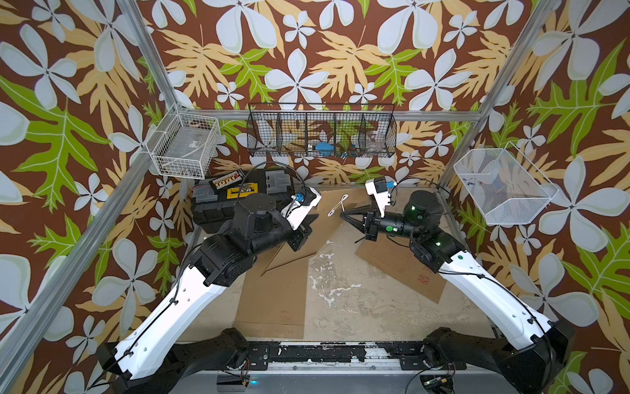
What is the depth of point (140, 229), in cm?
75.2
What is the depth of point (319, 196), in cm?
50.4
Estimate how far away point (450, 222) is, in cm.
112.3
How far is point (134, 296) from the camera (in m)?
0.727
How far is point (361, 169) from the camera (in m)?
1.202
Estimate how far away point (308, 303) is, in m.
0.866
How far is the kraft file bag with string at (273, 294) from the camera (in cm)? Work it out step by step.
Actual size ≈ 24.7 cm
Edges: (240, 291), (306, 296)
Size in pixels = sqrt((306 - 240)^2 + (296 - 291)^2) = 66 px
Focal length ≈ 240 px
Depth = focal length * actual size / size in pixels = 240 * 24.7 / 66 = 89.8 cm
